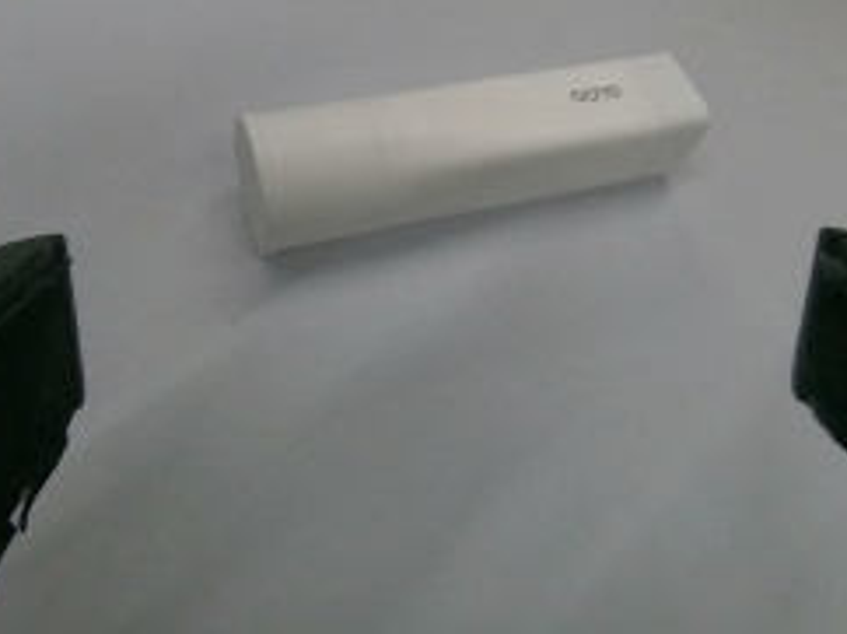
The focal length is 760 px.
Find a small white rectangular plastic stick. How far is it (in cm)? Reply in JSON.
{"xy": [470, 148], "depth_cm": 13.7}
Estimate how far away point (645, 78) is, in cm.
14.9
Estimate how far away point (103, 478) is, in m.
0.12
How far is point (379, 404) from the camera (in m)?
0.13
